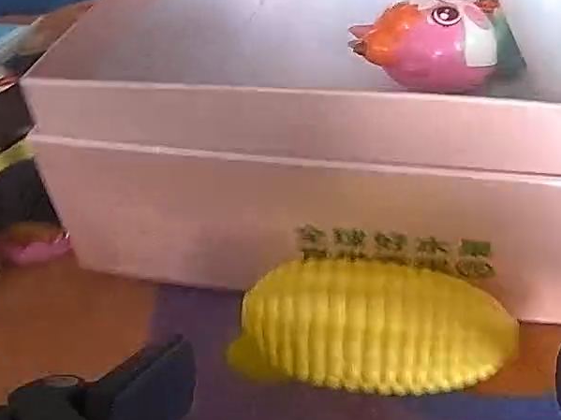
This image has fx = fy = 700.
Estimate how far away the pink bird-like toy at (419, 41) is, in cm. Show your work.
Physical size ≈ 5.1 cm
Edge pixels: (351, 39), (497, 44)
Apparent size = √((497 - 351)² + (44 - 39)²) = 146 px
Distance = focal length · physical size / apparent size = 700 · 5.1 / 146 = 24.5 cm
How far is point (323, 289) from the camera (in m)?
0.146
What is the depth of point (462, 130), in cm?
14.6
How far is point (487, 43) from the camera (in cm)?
23.3
